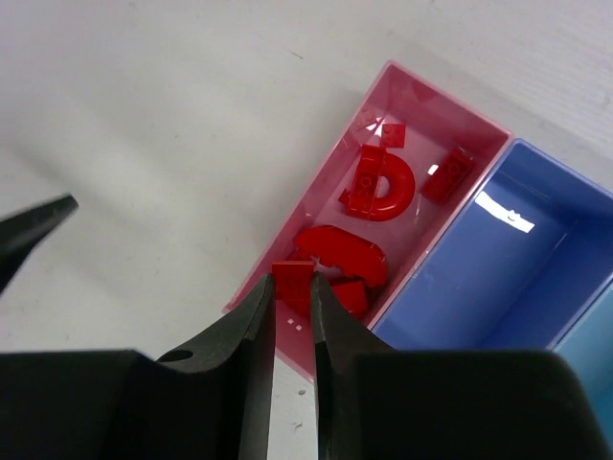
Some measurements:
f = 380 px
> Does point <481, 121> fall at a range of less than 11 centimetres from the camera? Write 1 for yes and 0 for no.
0
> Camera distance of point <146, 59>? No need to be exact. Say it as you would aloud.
Thirty-one centimetres
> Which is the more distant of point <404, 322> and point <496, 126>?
Point <404, 322>
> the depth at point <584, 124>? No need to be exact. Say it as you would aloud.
Twenty-four centimetres
